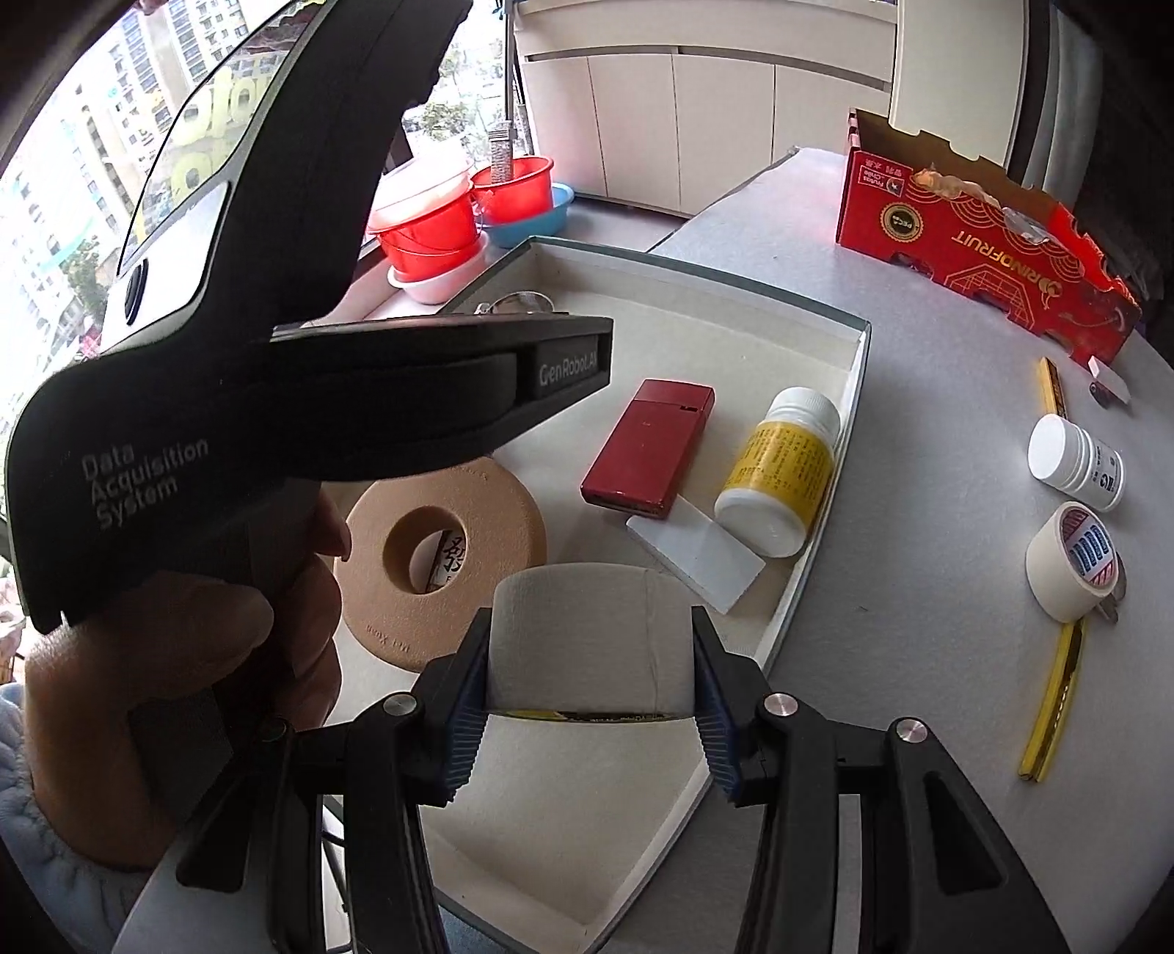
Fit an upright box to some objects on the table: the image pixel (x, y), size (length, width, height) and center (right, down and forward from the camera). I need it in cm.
1. small white bottle: [770, 500], [6.4, 3.2, 3.9], [7.3, 0.0, 16.1] cm

